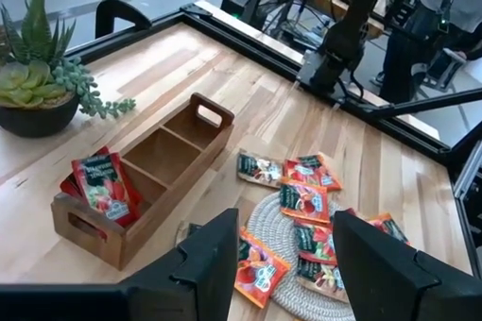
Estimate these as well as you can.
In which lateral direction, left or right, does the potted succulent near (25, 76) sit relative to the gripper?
Left
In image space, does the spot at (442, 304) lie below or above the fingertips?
Below
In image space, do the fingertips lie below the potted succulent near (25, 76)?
Yes
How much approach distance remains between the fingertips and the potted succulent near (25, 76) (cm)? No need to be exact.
24 cm
